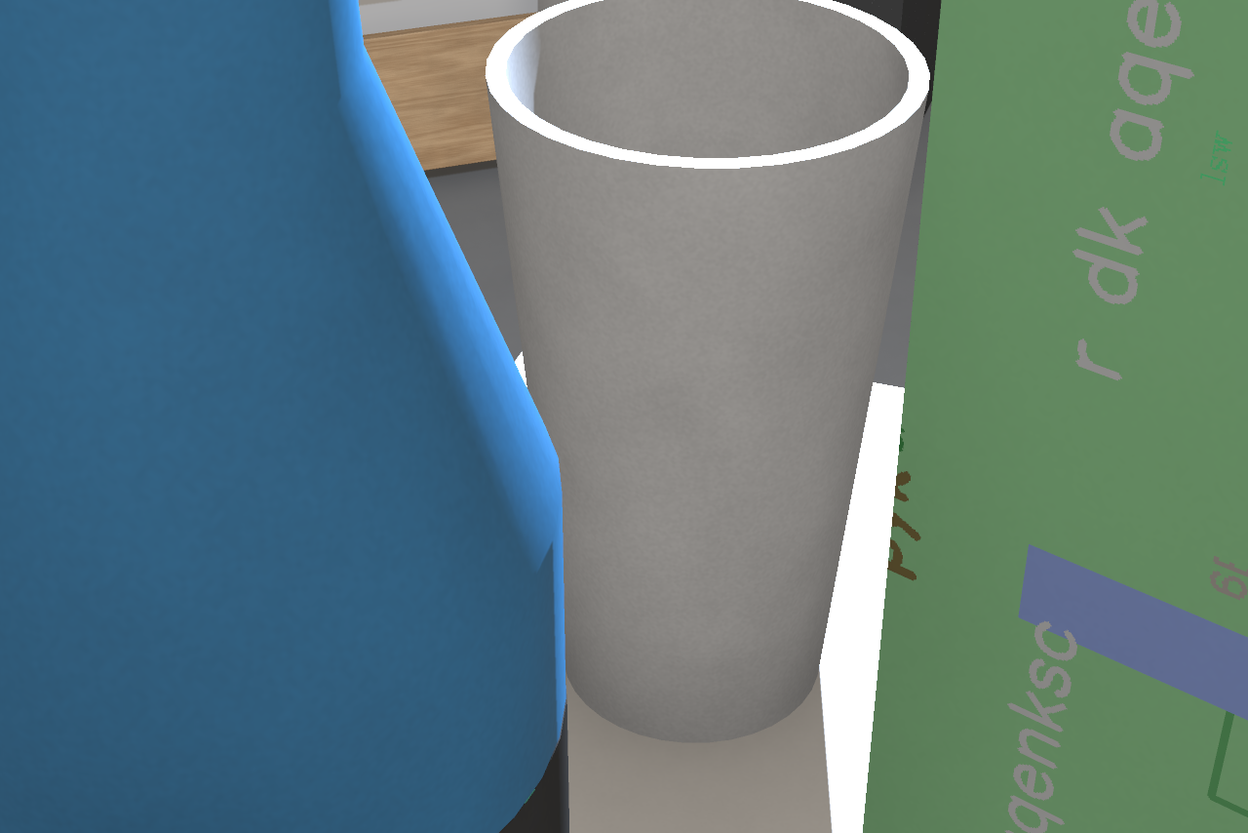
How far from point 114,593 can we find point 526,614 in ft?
0.11

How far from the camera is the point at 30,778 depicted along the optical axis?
150 mm

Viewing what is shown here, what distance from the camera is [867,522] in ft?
1.30

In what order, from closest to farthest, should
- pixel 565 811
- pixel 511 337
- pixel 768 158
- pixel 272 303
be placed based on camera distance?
pixel 272 303 → pixel 565 811 → pixel 768 158 → pixel 511 337

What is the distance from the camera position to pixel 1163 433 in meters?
0.15

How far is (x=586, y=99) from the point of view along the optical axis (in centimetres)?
32.6

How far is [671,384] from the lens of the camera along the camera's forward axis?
0.972 feet

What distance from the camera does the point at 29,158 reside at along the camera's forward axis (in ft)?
0.45

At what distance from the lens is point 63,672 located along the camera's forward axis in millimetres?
145

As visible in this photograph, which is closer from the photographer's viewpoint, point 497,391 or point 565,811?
point 497,391

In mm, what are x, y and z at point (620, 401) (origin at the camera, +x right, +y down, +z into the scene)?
(-1, -2, 301)

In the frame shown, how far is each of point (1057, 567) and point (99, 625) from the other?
0.07 metres

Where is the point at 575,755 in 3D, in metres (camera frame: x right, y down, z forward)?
(-0.008, 0.057, 0.342)

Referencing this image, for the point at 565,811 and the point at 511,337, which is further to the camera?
the point at 511,337

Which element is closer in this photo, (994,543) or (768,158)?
(994,543)

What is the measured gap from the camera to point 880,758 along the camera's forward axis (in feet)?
0.60

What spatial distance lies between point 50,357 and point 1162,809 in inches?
3.69

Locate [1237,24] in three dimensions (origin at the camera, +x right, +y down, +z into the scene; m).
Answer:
(0.039, -0.025, 0.129)

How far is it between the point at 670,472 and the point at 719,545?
0.055ft

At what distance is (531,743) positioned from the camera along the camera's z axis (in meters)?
0.17

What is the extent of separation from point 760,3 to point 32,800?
20.7 centimetres

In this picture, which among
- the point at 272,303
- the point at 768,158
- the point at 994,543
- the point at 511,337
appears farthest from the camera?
the point at 511,337

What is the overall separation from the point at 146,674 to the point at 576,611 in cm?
19.6
